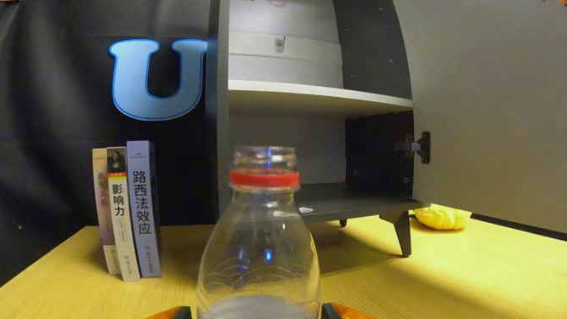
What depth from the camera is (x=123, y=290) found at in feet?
1.077

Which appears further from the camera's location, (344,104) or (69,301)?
(344,104)

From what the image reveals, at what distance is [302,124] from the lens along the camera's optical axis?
660 mm

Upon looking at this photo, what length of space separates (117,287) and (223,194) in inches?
10.22

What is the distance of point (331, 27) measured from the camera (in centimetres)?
72.6

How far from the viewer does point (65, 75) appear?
57.6cm

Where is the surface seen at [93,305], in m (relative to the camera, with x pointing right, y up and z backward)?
(-0.269, -0.235, -0.263)

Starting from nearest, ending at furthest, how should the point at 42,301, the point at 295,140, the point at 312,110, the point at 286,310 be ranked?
the point at 286,310
the point at 42,301
the point at 312,110
the point at 295,140

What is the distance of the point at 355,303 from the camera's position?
332 mm

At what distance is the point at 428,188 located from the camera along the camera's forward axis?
0.431m

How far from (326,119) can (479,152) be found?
1.318 ft

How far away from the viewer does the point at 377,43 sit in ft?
1.850

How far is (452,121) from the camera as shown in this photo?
0.380m

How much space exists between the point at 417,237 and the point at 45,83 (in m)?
1.152

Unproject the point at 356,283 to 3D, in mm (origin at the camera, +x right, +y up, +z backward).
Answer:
(125, -227, -392)

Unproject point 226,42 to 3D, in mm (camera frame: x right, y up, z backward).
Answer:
(-72, 180, -331)

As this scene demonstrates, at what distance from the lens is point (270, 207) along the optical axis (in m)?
0.115

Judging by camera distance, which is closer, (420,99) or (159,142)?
(420,99)

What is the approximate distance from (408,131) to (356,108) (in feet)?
0.372

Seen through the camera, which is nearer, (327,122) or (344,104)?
(344,104)

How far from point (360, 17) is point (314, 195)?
53.2cm

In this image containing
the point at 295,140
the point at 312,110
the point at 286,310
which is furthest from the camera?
the point at 295,140

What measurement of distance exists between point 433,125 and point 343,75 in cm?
36.8
